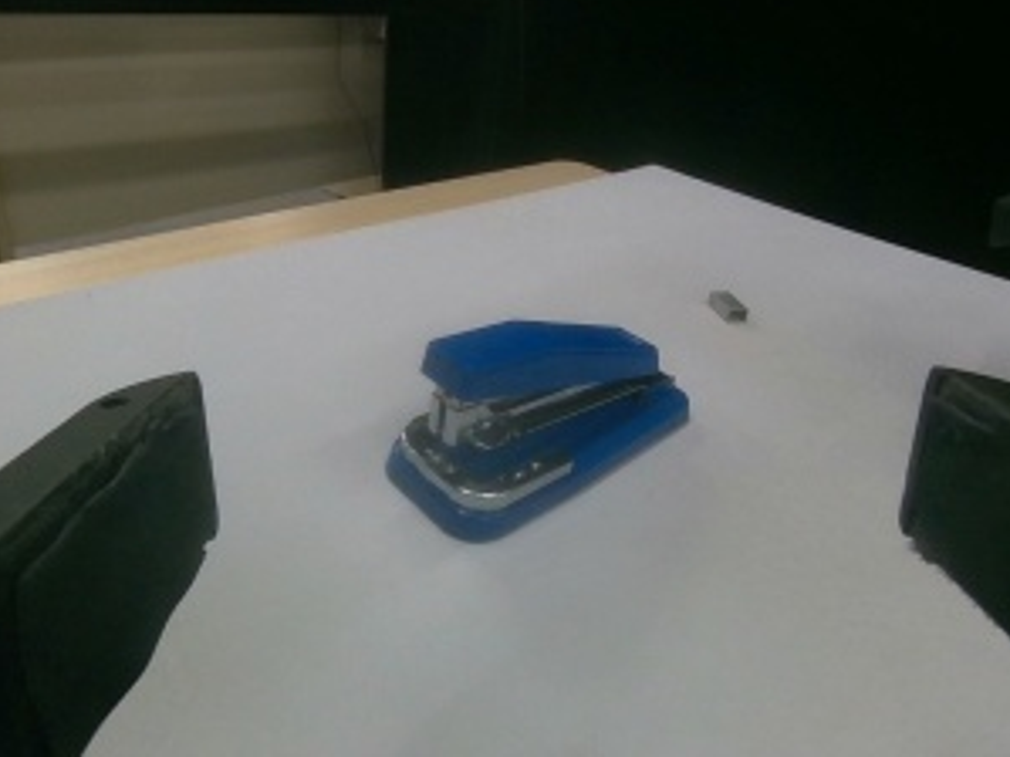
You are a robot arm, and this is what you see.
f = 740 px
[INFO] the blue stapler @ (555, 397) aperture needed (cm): 7.1
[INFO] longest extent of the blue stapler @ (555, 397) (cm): 11.3
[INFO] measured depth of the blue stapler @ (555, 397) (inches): 11.1
